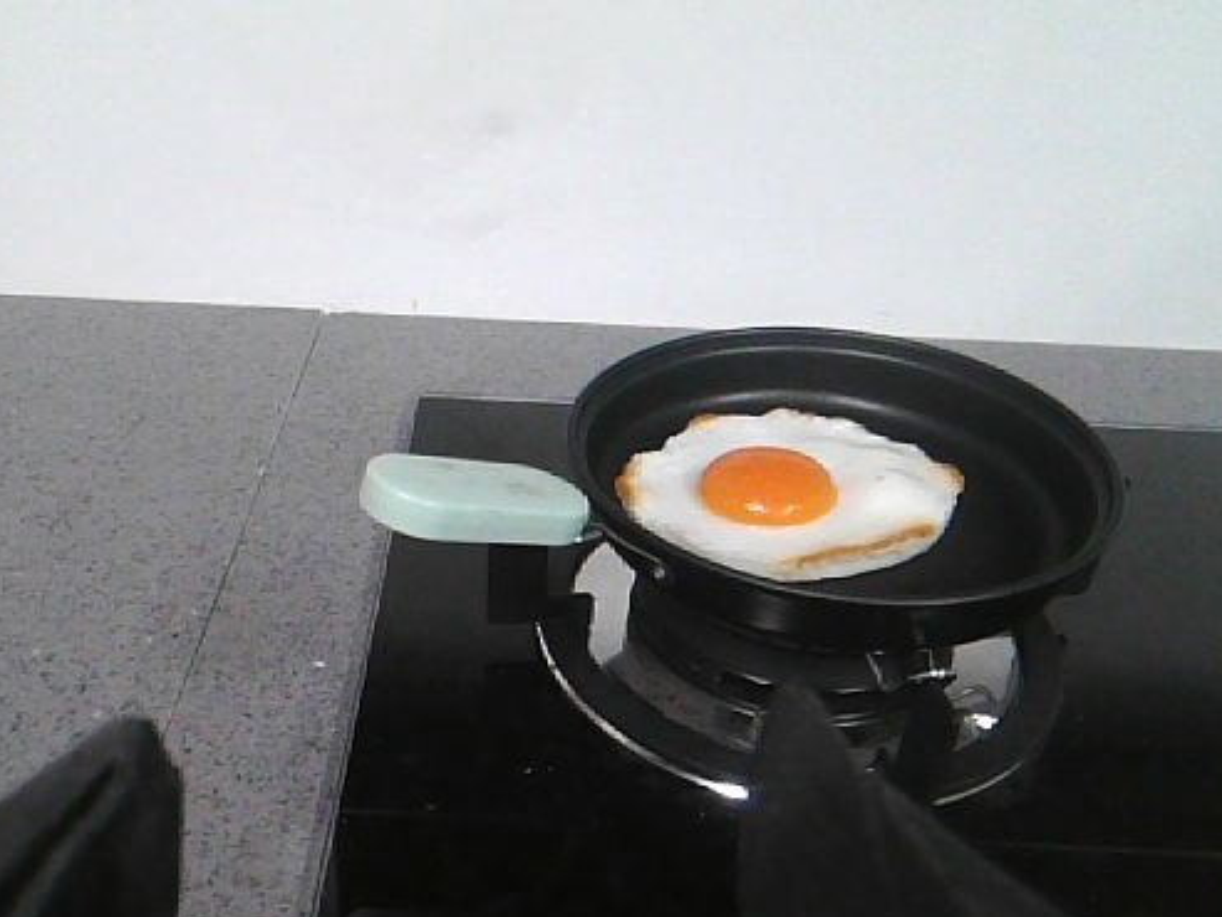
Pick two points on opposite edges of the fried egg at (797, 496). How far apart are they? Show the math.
Real size ≈ 9.9 cm
Endpoints: (630, 461), (943, 527)
Size in the image = √((943 - 630)² + (527 - 461)²) = 320 px
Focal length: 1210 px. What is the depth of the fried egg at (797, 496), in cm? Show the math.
Depth = focal length × real size / size in the image = 1210 × 9.9 / 320 = 37.4 cm
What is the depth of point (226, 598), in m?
0.453
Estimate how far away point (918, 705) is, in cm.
33.2
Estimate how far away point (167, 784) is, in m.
0.110
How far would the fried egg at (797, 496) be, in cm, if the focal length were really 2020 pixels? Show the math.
Depth = focal length × real size / size in the image = 2020 × 9.9 / 320 = 62.5 cm
